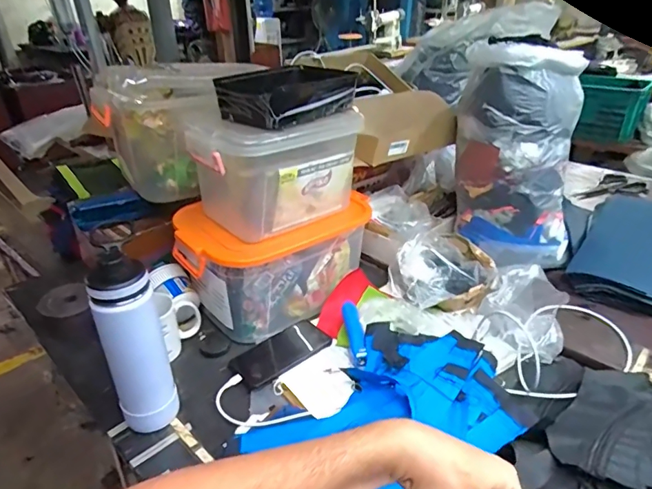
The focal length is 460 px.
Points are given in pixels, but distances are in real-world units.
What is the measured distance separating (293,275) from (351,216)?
14.8cm

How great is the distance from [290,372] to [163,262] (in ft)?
1.05

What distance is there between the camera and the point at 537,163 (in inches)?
33.20

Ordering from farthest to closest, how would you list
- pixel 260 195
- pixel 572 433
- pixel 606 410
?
1. pixel 260 195
2. pixel 606 410
3. pixel 572 433

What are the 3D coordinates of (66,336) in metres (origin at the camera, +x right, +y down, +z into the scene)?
(-0.444, 0.157, 0.785)

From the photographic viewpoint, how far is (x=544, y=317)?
79.3 centimetres

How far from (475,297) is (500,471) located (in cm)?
47.4

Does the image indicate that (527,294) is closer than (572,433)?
No

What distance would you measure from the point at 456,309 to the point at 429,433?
465 mm

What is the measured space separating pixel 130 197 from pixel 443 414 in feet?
2.15

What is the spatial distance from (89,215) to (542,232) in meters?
0.85

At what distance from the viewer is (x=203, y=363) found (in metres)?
0.75

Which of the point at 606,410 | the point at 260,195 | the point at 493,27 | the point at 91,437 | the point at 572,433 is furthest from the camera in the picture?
the point at 91,437

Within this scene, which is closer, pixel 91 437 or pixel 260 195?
pixel 260 195

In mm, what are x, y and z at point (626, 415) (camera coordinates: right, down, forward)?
(396, 226, 604)

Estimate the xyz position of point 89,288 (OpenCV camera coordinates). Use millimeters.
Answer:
(-268, 50, 522)

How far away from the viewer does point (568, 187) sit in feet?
4.31

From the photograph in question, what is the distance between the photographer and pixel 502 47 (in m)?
0.82

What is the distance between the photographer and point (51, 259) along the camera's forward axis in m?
1.22

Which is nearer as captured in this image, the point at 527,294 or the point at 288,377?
the point at 288,377

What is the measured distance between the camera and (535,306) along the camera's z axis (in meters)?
0.80

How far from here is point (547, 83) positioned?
81.6 cm

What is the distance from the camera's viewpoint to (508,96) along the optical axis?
0.82 meters
